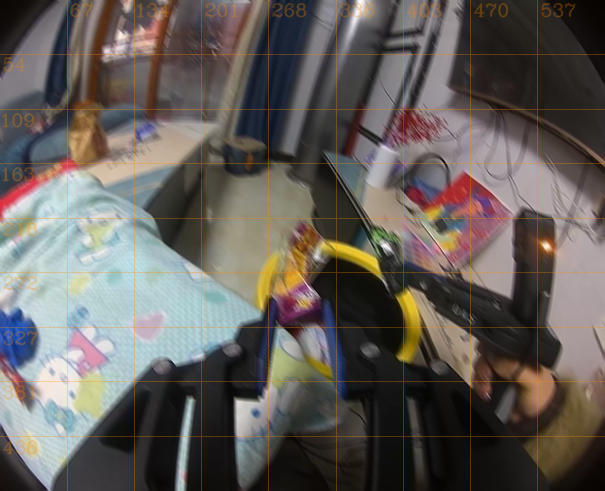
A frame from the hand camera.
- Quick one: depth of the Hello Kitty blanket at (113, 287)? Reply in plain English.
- The Hello Kitty blanket at (113, 287) has a depth from the camera of 18.7 centimetres.
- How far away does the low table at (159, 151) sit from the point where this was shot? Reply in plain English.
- The distance from the camera to the low table at (159, 151) comes out to 80.3 centimetres.
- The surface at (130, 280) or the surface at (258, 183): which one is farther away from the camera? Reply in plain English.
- Of the surface at (130, 280) and the surface at (258, 183), the one sitting further away is the surface at (258, 183).
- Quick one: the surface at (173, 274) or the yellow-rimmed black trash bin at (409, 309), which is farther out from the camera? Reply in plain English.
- Between the yellow-rimmed black trash bin at (409, 309) and the surface at (173, 274), the more distant from the lens is the yellow-rimmed black trash bin at (409, 309).
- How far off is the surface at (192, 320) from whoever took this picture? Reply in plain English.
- The surface at (192, 320) sits 19.1 centimetres from the camera.
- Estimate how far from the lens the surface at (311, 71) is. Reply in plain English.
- Relative to the camera, the surface at (311, 71) sits at a depth of 156.2 centimetres.
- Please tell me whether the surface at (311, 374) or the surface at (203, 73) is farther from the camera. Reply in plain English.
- Between the surface at (311, 374) and the surface at (203, 73), the one lying at greater depth is the surface at (203, 73).
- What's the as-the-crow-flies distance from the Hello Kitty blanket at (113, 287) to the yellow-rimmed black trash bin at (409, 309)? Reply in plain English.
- From the Hello Kitty blanket at (113, 287) to the yellow-rimmed black trash bin at (409, 309) it is 43.0 centimetres.
